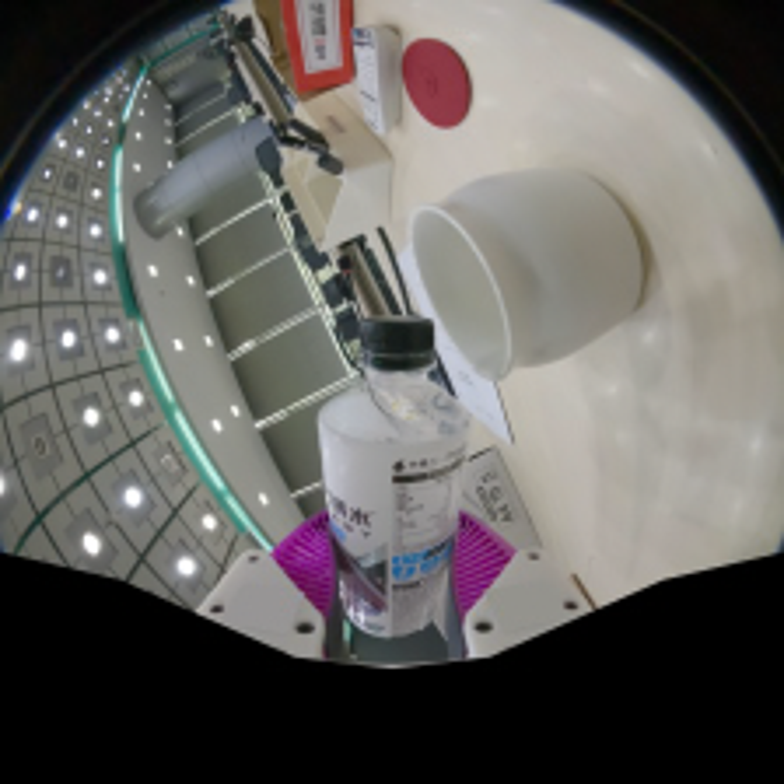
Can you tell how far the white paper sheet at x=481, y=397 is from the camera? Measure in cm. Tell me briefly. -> I'd estimate 44 cm.
